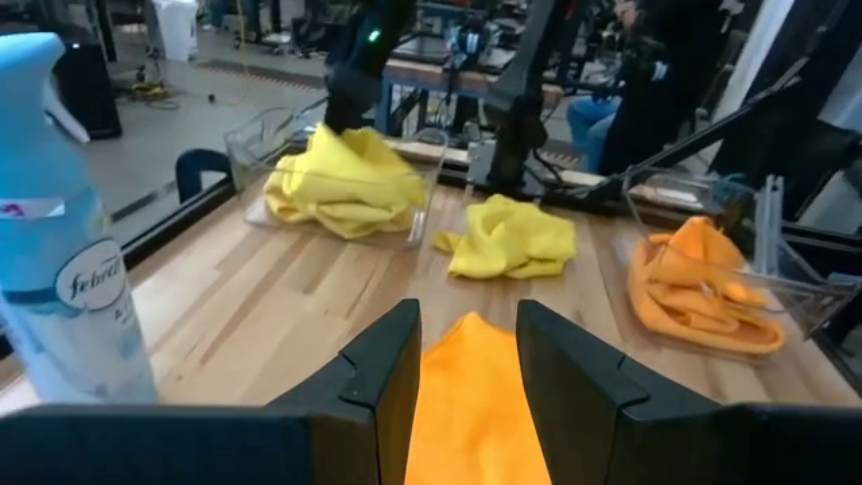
Input: If the gripper moved sideways into the spray bottle at (68, 305), which side of the gripper, left or right, would trail behind the contact, as the camera sees it?
Output: right
Input: If this photo were flipped horizontally, would the spray bottle at (68, 305) appear on the left or right side of the gripper?
Output: right
Input: If the orange microfiber towel at (695, 305) were pushed sideways toward the image's middle, would it go right or left?
Output: left
